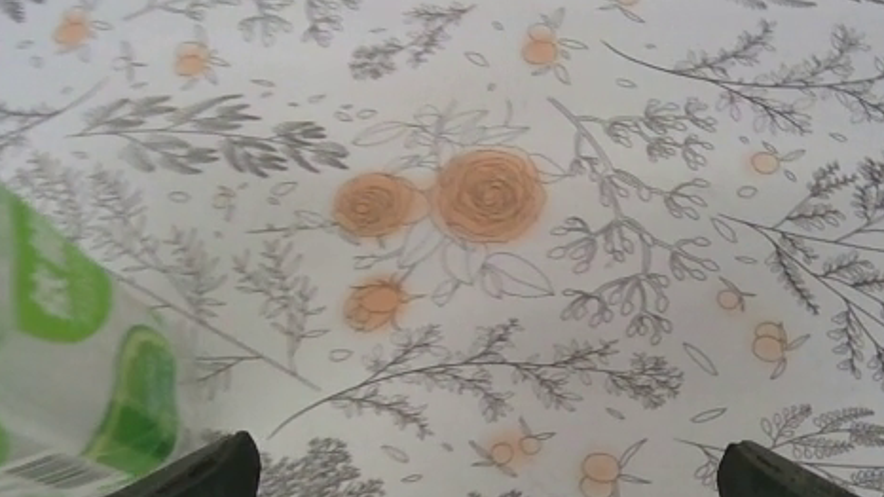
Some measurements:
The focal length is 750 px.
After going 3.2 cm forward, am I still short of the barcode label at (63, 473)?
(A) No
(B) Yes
(A) No
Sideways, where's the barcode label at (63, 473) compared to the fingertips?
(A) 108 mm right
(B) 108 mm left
(B) 108 mm left
